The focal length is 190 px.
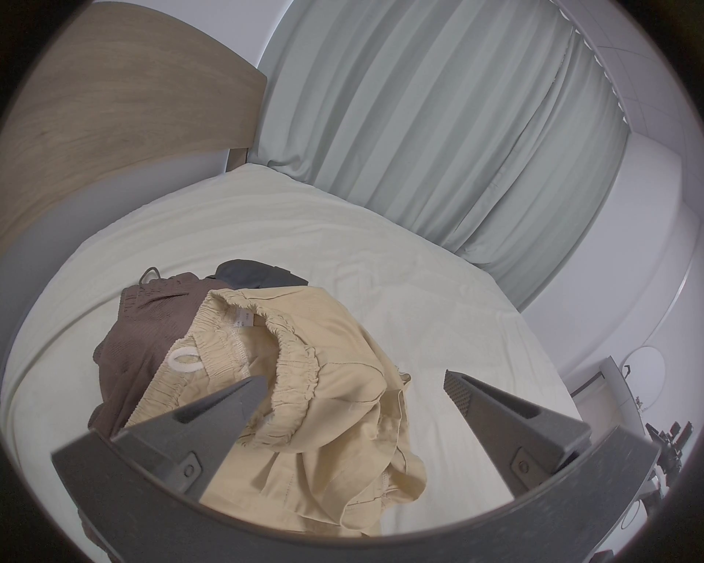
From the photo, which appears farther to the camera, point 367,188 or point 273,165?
point 367,188

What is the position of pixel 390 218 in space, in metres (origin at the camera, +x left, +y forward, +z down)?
(-0.244, 1.168, -0.405)

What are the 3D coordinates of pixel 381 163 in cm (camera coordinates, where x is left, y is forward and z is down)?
(-16.8, 96.0, -66.9)

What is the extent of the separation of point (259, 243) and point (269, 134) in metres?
0.77

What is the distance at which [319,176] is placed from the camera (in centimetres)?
98.4

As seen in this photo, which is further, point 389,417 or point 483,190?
point 483,190

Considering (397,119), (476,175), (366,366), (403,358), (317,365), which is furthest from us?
(476,175)

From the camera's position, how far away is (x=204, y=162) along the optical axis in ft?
1.80

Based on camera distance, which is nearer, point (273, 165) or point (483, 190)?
point (273, 165)

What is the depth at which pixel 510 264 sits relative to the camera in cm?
137.7

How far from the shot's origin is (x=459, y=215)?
115.7 centimetres

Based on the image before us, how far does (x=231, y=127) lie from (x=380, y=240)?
80.8cm

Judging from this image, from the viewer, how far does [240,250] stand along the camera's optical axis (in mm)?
352

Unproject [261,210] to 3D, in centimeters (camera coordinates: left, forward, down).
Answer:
(27.2, 51.7, -21.3)

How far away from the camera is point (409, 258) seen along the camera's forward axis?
76.0 cm

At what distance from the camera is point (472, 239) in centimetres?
127.1

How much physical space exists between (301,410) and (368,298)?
341 millimetres

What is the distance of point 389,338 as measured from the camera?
0.37 metres

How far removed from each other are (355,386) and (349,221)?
0.73m

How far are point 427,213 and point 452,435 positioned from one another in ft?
3.95

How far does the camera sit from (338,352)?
0.479 ft

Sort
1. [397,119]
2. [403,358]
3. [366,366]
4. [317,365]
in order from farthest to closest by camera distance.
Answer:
[397,119] → [403,358] → [366,366] → [317,365]

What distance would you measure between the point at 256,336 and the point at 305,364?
0.279 feet
